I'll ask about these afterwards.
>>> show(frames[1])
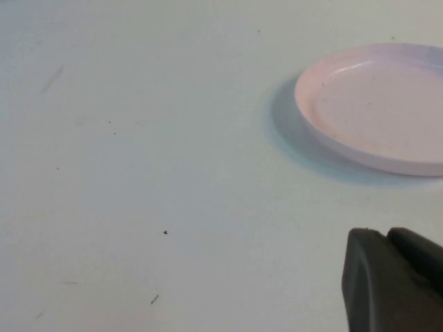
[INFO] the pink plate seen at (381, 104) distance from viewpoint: 37.4 cm
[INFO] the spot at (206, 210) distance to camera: 30.3 cm
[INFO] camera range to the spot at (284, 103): 39.1 cm
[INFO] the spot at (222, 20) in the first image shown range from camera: 53.6 cm
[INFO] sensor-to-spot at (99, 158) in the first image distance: 35.7 cm
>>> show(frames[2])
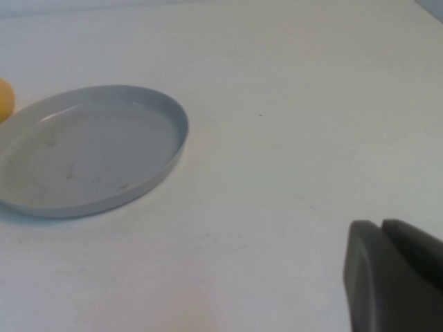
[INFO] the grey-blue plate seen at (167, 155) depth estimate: 38.1 cm
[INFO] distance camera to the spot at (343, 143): 39.1 cm
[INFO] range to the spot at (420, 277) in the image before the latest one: 8.5 cm
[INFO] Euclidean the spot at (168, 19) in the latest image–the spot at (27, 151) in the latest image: 37.3 cm
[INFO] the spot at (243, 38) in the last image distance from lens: 59.8 cm
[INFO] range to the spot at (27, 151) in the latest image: 39.6 cm
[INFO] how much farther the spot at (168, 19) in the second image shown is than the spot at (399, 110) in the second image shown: 24.6 cm
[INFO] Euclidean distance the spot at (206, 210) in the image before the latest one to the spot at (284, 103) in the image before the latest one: 14.6 cm
